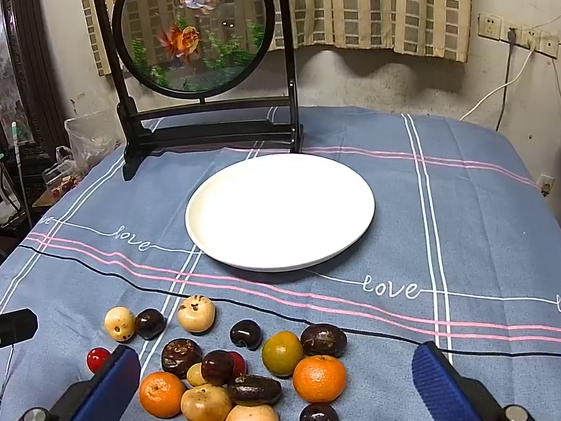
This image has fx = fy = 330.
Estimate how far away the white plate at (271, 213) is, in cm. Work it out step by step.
Physical size ≈ 25.4 cm
Edges: (185, 223), (374, 202)
Size in pixels = √((374 − 185)² + (223 − 202)²) = 190 px
Depth = focal length × physical size / size in pixels = 330 × 25.4 / 190 = 44.1 cm
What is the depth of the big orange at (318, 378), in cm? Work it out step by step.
Physical size ≈ 4.5 cm
Edges: (292, 378), (346, 378)
Size in pixels = 346 − 292 = 54 px
Depth = focal length × physical size / size in pixels = 330 × 4.5 / 54 = 27.5 cm
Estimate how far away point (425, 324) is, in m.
0.313
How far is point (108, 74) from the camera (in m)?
1.150
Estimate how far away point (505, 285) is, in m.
0.320
